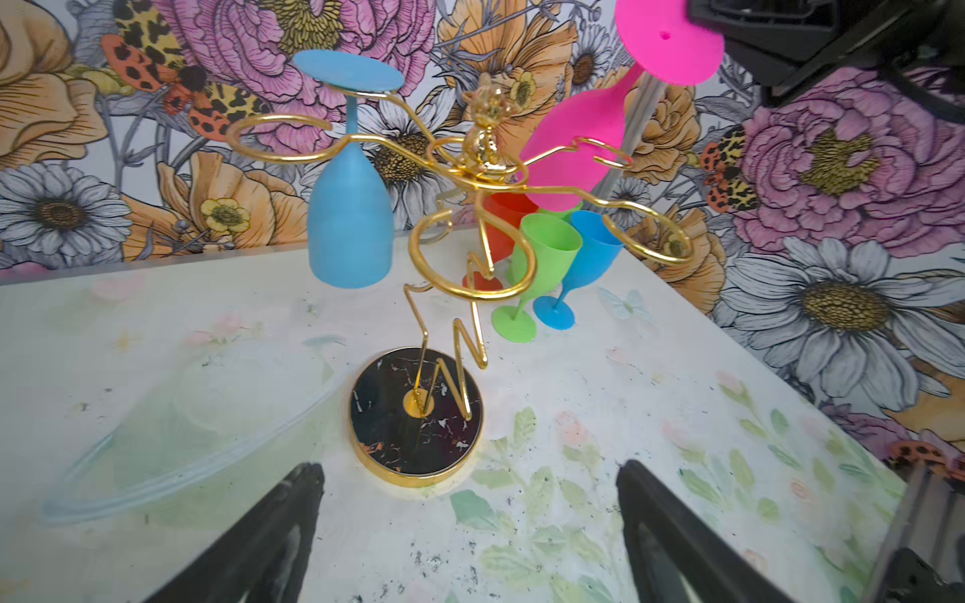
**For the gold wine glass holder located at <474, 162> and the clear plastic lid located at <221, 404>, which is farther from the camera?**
clear plastic lid

